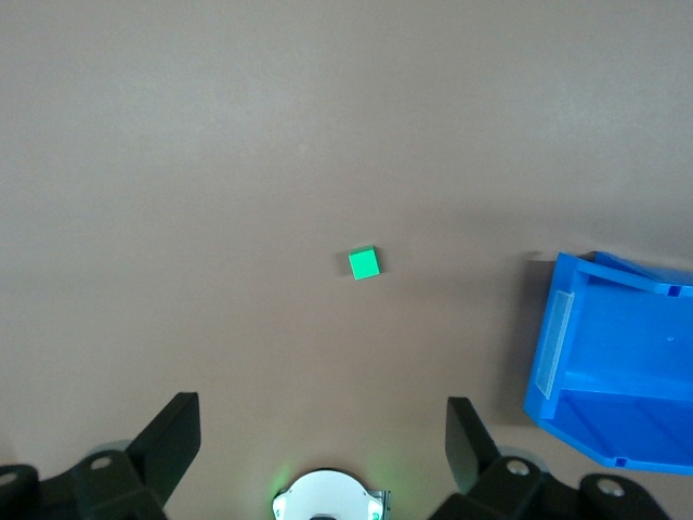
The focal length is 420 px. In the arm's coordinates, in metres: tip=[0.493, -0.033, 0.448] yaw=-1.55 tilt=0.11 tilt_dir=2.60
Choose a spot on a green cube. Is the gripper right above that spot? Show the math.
Green cube: pixel (365, 263)
Going straight down, the gripper lands at: (360, 254)
Gap right in the image: about 0.007 m
Gap up in the image: about -0.013 m
Image right, in the arm's axes = (cos(yaw), sin(yaw)) = (cos(-1.55), sin(-1.55)) = (0.021, -1.000)
Image up, in the arm's axes = (-sin(yaw), cos(yaw)) = (1.000, 0.021)
Move = gap right * image right + gap up * image up = 0.007 * (0.021, -1.000) + (-0.013) * (1.000, 0.021) = (-0.013, -0.007) m
Goal = tip + move = (0.493, -0.033) + (-0.013, -0.007) = (0.480, -0.040) m
Length of the move = sqrt((-0.013)^2 + (-0.007)^2) = 0.015 m
Lined up (within 0.02 m)? 0.015 < 0.02, so yes
